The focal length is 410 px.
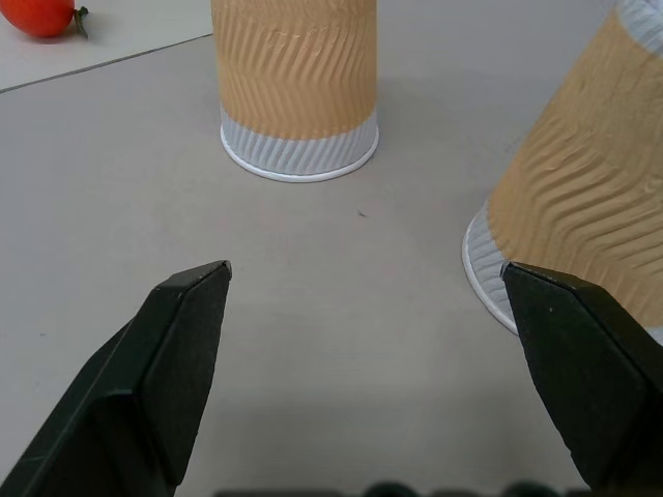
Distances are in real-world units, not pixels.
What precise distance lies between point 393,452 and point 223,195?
12.6 cm

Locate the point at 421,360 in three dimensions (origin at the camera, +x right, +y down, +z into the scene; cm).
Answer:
(2.9, 3.6, 13.4)

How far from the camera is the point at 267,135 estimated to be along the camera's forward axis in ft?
0.58

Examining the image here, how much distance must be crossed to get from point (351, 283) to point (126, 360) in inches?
3.94

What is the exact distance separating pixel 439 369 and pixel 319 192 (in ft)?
0.30

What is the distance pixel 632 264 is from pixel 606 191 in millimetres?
23

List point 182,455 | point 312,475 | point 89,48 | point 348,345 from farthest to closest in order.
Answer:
1. point 89,48
2. point 348,345
3. point 312,475
4. point 182,455

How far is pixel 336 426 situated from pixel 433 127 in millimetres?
157

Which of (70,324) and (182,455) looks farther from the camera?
(70,324)

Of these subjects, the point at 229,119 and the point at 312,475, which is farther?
the point at 229,119

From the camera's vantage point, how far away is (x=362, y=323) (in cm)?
14.3

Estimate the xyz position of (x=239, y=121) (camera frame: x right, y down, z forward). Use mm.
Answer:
(-40, -56, 180)

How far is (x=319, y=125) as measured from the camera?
173mm

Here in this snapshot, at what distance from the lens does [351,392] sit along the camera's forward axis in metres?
0.12

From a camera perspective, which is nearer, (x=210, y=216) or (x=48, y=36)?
(x=210, y=216)

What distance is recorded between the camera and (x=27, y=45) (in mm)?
248

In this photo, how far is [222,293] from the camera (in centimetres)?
9.5

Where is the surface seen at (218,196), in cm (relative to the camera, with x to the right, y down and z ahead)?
(-5.1, -2.4, 18.3)

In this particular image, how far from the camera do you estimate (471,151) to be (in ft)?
0.66

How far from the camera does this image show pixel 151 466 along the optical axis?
6.6cm

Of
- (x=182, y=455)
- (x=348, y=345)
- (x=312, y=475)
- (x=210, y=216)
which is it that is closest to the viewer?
(x=182, y=455)

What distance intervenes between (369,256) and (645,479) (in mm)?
111

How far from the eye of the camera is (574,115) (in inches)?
4.48
